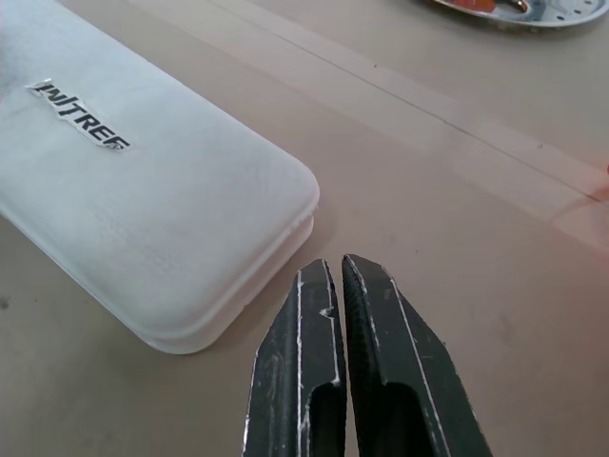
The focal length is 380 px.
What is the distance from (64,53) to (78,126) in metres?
0.050

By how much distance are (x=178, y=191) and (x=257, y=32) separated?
15.7cm

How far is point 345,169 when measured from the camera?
17.8cm

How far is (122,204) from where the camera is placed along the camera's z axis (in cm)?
12.5

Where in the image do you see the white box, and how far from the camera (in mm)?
(143,209), 125 mm

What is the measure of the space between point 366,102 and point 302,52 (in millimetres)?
56

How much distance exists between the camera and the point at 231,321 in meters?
0.132

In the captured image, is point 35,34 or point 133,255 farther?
point 35,34

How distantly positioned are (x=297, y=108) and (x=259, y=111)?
21mm

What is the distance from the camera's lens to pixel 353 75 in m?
0.222

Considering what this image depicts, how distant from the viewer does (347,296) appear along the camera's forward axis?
0.081m

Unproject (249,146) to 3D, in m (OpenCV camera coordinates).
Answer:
(-0.019, -0.032, 0.146)

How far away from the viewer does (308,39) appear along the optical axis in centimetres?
23.8

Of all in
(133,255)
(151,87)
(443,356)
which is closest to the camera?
(443,356)

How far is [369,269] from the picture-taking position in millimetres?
83

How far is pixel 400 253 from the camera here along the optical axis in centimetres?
15.5

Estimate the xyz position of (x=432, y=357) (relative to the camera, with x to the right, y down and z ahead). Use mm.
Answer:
(22, 22, 62)

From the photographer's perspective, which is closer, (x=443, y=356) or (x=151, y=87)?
(x=443, y=356)
